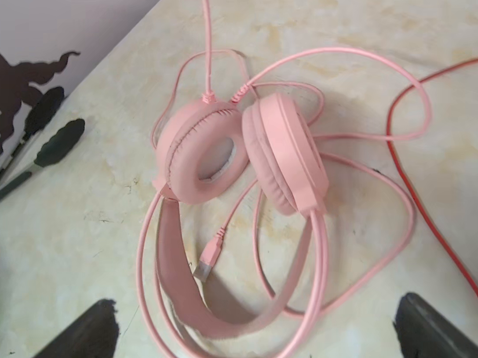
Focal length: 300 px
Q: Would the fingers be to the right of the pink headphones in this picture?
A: No
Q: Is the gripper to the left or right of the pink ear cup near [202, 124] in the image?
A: right
